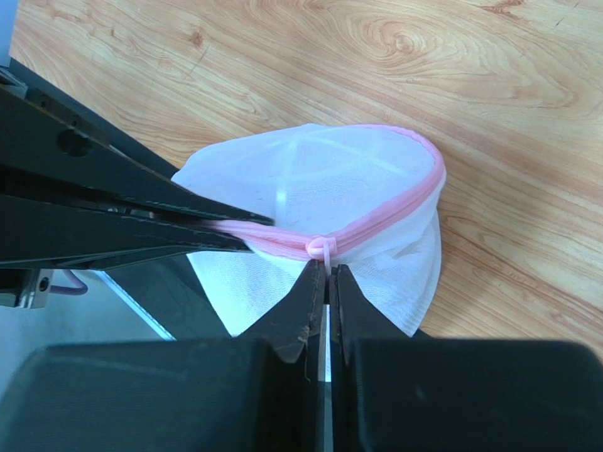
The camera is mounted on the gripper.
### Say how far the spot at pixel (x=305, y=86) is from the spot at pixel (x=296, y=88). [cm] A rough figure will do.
1

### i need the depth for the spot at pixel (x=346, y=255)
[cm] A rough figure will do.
15

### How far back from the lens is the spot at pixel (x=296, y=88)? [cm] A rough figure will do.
31

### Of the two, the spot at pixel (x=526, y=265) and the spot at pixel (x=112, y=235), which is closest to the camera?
spot at pixel (x=112, y=235)

